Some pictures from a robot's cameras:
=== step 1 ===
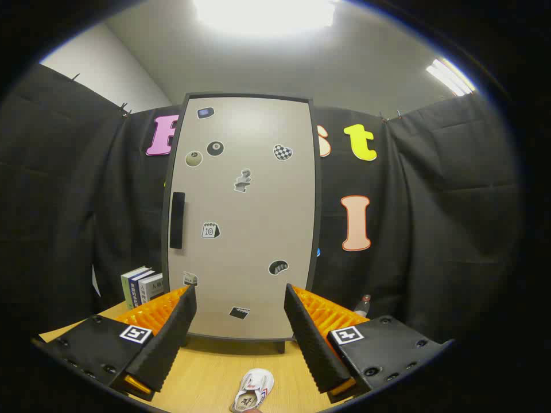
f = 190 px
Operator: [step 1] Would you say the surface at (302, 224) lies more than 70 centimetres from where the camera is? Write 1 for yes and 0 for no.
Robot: 0
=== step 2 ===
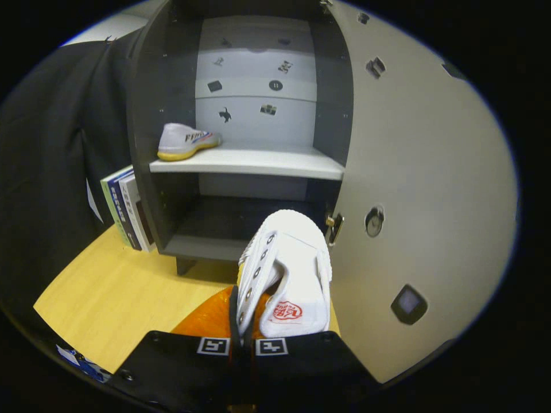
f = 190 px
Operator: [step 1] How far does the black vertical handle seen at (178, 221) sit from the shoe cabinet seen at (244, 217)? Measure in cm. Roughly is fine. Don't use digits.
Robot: Sixteen centimetres.
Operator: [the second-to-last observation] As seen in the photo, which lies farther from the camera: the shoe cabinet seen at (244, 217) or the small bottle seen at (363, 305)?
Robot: The small bottle.
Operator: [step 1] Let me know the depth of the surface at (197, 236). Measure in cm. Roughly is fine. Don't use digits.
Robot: Forty-one centimetres.
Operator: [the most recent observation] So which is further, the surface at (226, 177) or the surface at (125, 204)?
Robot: The surface at (226, 177).
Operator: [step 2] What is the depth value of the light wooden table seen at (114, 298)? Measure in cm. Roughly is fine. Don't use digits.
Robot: Twenty-seven centimetres.
